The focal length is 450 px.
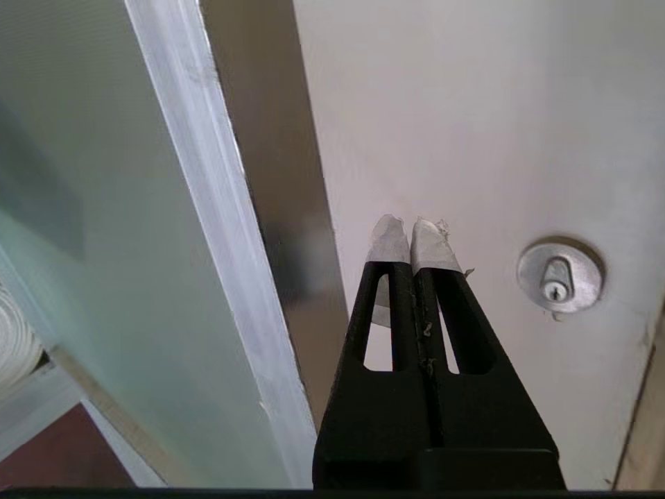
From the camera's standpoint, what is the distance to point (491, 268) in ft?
0.99

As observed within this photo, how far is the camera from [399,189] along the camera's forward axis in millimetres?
311

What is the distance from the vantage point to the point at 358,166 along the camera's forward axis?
323 mm

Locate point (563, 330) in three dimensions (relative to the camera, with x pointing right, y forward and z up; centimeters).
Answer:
(15.7, 29.3, -5.5)

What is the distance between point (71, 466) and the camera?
2.304ft

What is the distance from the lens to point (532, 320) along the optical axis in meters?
0.31

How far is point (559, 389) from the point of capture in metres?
0.32

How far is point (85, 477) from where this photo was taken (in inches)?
28.46

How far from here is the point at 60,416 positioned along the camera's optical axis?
0.67 metres

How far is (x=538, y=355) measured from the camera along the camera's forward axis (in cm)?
31.5
